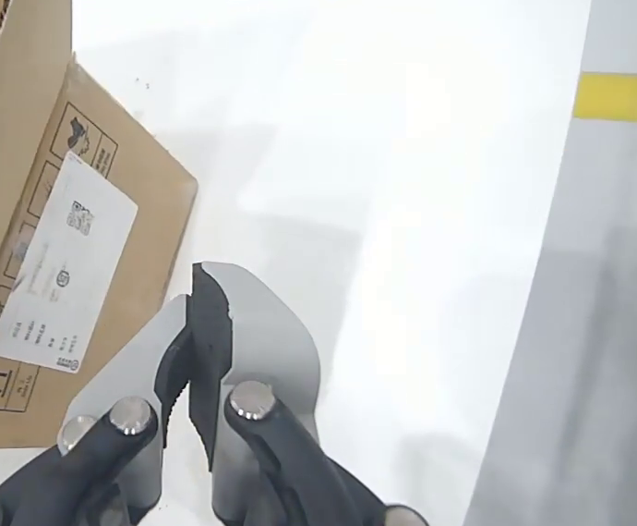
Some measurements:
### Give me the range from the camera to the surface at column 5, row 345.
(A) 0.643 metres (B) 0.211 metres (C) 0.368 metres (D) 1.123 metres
(B) 0.211 metres

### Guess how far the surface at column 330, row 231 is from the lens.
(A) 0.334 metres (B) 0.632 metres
(A) 0.334 metres

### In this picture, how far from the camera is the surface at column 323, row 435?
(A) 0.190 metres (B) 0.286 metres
(B) 0.286 metres

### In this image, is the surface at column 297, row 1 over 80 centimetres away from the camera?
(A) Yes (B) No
(B) No

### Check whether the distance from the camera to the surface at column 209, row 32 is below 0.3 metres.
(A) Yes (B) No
(B) No

